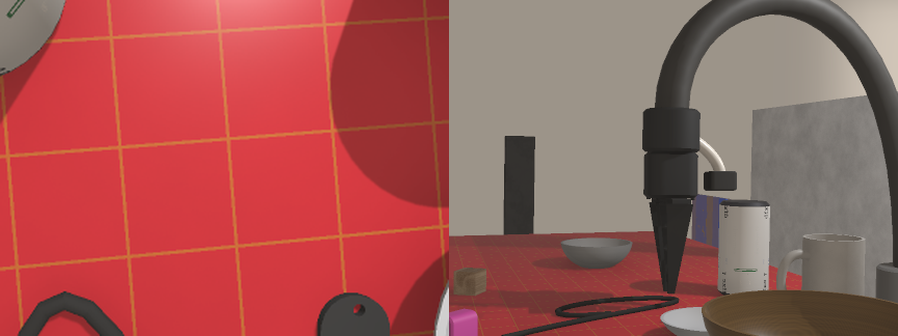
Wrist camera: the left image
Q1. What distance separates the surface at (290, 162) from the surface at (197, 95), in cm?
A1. Around 3.8 cm, point to point.

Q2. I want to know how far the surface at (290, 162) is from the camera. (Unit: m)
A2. I'd say 0.144 m.

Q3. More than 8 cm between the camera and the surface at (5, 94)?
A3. yes

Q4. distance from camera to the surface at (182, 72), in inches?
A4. The camera is 5.3 in from the surface at (182, 72).

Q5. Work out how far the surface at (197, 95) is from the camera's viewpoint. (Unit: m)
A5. Roughly 0.136 m from the viewpoint.

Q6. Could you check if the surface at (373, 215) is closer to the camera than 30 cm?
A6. yes

